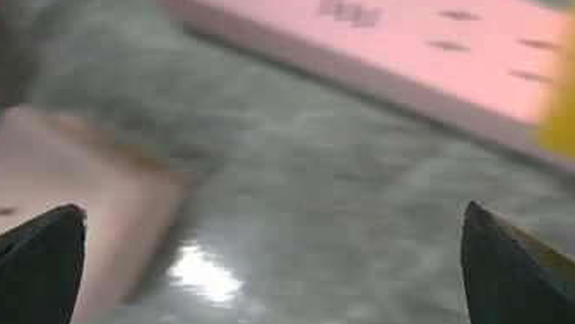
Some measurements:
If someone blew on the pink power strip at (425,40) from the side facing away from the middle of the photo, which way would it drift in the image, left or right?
Left

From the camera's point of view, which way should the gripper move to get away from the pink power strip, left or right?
Left

